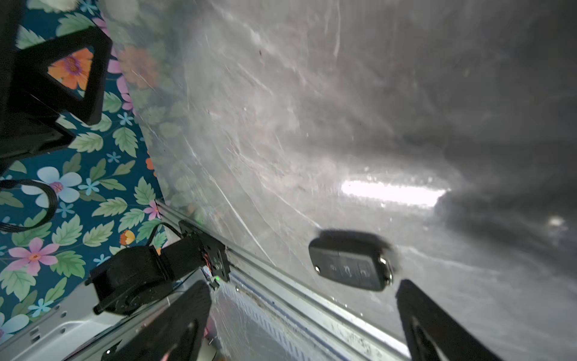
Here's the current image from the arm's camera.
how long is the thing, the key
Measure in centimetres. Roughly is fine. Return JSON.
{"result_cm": 7}
